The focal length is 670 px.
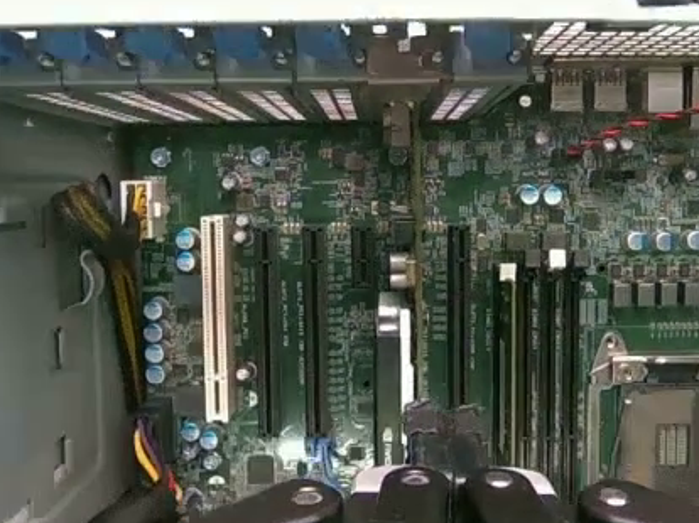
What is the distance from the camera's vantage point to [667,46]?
22.1 centimetres

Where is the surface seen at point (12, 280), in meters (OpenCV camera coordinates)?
(-0.101, 0.006, 0.209)

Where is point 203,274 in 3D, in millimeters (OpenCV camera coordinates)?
(-59, 5, 276)

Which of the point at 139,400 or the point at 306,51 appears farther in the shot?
the point at 139,400

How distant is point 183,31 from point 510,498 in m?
0.134

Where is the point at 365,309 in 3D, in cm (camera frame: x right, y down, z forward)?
(0.7, 2.0, 28.8)

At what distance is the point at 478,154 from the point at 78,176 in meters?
0.158

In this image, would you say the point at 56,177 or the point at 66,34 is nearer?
the point at 66,34

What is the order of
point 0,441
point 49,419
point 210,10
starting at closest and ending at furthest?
point 210,10, point 0,441, point 49,419

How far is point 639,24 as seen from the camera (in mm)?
135

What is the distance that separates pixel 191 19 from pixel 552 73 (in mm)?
171

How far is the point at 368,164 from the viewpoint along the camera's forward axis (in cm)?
28.2

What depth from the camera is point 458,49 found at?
17.0 cm

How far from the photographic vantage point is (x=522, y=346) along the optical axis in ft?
0.927

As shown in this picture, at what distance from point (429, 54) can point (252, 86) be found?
0.162 feet

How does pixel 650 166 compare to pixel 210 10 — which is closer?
pixel 210 10

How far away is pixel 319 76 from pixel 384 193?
0.373 feet

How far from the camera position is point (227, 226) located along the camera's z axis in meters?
0.277

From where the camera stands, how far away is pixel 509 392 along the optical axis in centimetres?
28.6

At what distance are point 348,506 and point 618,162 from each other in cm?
22.0

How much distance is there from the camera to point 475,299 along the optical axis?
28.5cm

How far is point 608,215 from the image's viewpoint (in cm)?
27.9

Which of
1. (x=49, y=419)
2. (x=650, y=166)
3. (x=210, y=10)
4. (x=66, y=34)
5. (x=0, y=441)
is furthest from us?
(x=650, y=166)
